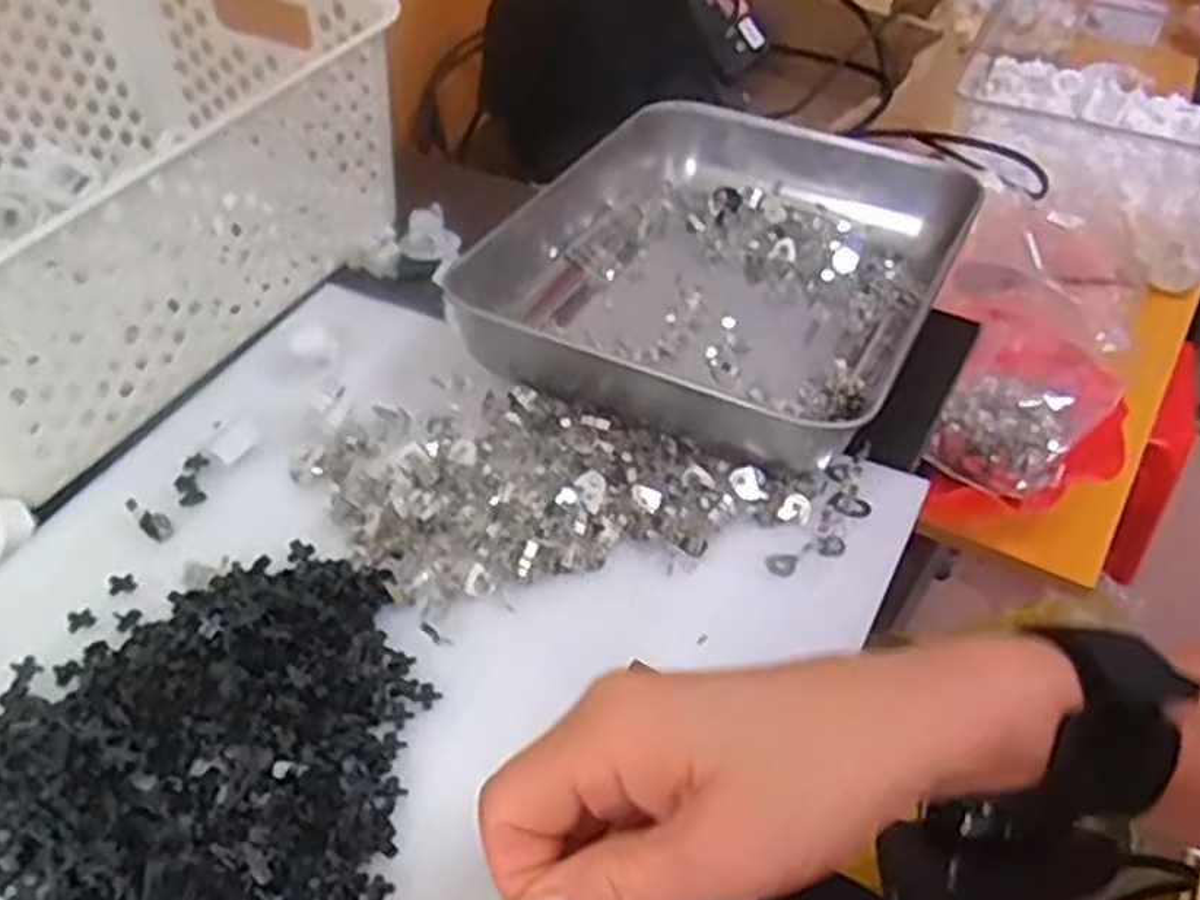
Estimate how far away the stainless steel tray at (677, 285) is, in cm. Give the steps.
Endpoints: (445, 265), (878, 415)
Physical size ≈ 22.6 cm
Size in pixels = √((878 − 445)² + (415 − 265)²) = 458 px
Focal length ≈ 980 px
Depth = focal length × physical size / size in pixels = 980 × 22.6 / 458 = 48.4 cm
